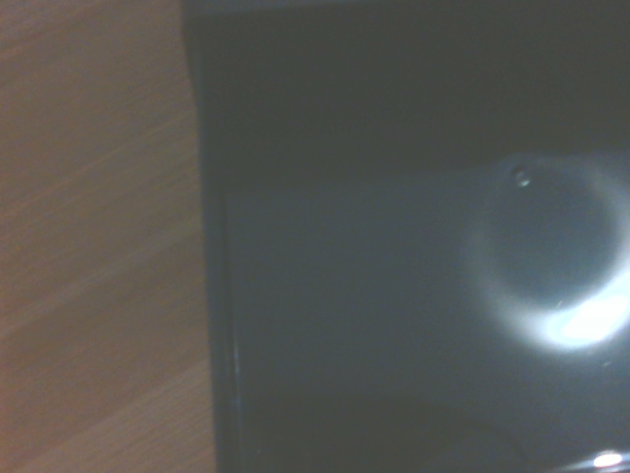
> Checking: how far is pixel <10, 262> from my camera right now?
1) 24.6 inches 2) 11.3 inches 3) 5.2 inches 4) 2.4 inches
2
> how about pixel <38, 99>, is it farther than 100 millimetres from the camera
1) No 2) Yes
2
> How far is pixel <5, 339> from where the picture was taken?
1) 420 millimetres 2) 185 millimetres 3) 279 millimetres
3
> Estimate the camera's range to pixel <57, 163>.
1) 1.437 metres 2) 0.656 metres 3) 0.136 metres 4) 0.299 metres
4
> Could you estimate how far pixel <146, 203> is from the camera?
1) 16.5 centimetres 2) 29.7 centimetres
2
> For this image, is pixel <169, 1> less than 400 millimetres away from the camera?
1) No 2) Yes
2
